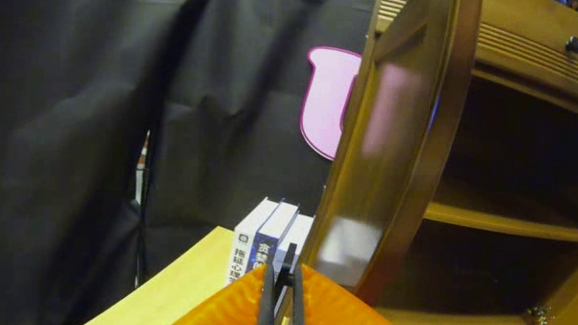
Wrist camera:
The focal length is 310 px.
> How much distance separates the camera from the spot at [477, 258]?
28.0 in
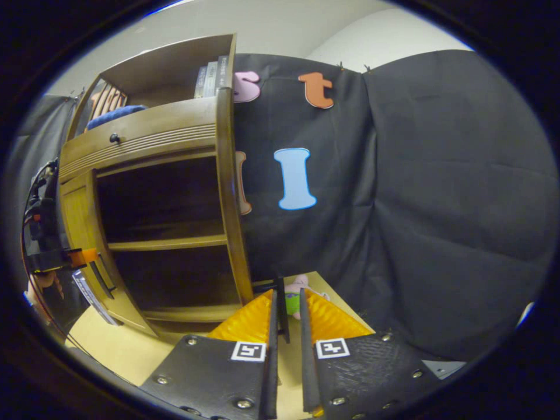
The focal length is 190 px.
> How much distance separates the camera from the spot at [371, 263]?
39.2 in
